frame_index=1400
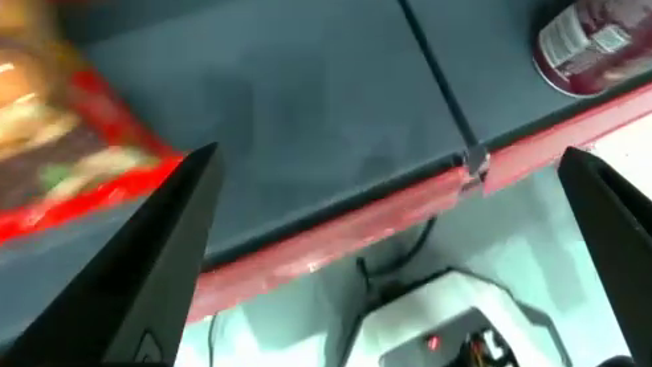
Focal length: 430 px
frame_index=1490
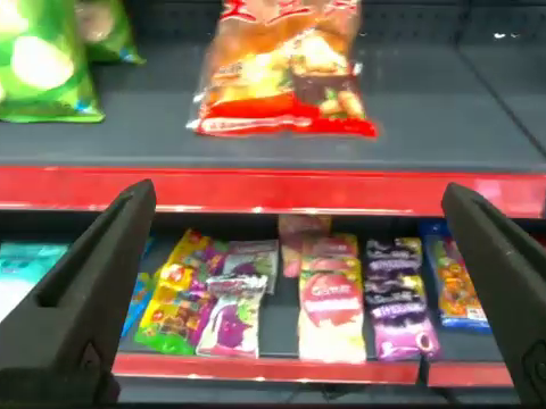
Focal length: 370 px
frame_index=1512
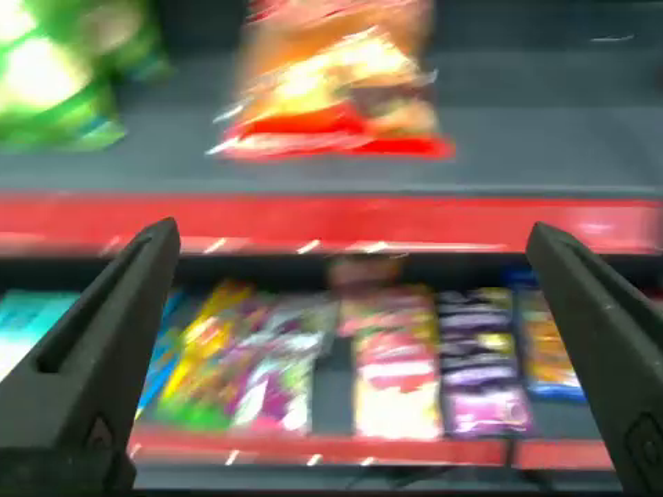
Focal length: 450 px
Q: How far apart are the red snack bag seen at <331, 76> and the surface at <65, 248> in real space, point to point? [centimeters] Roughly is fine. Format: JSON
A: {"value_cm": 25}
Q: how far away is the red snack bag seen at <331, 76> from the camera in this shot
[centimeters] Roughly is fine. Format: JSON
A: {"value_cm": 35}
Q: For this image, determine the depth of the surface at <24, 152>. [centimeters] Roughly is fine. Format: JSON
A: {"value_cm": 38}
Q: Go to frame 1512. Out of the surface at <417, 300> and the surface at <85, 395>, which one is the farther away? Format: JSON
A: {"value": "surface at <417, 300>"}
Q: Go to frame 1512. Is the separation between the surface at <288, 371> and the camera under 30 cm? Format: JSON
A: {"value": false}
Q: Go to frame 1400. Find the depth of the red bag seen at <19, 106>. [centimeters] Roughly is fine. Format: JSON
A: {"value_cm": 17}
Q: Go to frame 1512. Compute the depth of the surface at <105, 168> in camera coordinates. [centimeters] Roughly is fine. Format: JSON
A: {"value_cm": 36}
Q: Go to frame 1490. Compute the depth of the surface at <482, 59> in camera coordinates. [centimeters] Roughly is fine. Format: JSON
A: {"value_cm": 50}
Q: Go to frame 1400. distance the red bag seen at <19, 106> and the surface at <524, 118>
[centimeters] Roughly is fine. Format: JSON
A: {"value_cm": 26}
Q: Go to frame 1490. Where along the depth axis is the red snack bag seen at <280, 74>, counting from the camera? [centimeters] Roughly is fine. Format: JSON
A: {"value_cm": 35}
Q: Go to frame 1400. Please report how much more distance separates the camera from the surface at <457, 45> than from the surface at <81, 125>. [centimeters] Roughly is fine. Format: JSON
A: {"value_cm": 8}
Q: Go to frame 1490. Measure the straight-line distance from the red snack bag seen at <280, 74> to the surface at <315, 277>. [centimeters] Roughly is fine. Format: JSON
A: {"value_cm": 43}
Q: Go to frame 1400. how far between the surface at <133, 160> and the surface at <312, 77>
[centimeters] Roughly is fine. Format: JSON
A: {"value_cm": 11}
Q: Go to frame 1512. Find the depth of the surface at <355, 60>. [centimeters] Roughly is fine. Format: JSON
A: {"value_cm": 35}
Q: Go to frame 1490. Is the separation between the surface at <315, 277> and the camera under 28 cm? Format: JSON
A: {"value": false}
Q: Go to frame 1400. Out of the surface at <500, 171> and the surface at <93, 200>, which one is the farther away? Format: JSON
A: {"value": "surface at <500, 171>"}
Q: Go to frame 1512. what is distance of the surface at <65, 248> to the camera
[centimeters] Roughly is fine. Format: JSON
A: {"value_cm": 35}
